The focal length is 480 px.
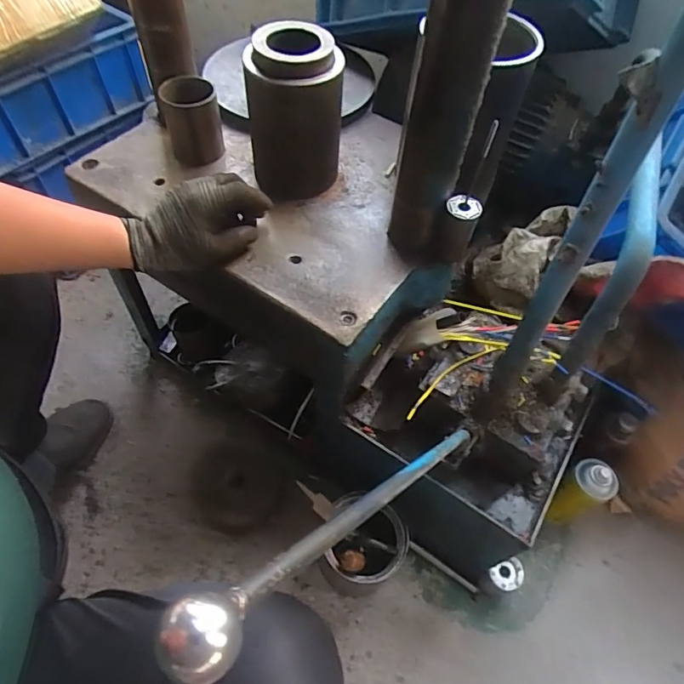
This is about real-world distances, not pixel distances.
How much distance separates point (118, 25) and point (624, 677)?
1.352 meters

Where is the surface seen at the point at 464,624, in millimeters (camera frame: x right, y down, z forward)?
(191, 440, 753)

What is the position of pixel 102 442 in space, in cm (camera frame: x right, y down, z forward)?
(-43.4, 18.3, 87.4)

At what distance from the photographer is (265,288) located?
1.789ft

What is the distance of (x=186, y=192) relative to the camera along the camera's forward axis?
531 millimetres

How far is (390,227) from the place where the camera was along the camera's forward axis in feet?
1.939

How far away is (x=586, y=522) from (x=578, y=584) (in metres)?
0.105

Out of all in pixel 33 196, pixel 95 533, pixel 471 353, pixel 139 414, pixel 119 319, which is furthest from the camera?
pixel 119 319

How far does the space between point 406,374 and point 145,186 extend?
0.442 metres

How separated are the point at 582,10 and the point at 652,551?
83.1 cm

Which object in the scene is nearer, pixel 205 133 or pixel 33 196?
pixel 33 196

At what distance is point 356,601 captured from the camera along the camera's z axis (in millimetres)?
760

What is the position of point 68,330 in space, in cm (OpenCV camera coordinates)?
(-58.0, -2.4, 102.3)

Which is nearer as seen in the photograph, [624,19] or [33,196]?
[33,196]

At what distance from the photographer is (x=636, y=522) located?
0.840m

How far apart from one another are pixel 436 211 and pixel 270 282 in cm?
20.5

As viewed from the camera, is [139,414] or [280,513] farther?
[139,414]

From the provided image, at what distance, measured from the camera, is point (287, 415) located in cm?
87.5

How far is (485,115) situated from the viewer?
0.543m

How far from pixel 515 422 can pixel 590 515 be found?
0.421 m

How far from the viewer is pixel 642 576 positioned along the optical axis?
803mm

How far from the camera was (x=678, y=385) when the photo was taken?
0.797m

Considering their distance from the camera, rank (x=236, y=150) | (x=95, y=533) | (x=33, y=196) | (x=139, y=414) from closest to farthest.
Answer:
(x=33, y=196)
(x=236, y=150)
(x=95, y=533)
(x=139, y=414)
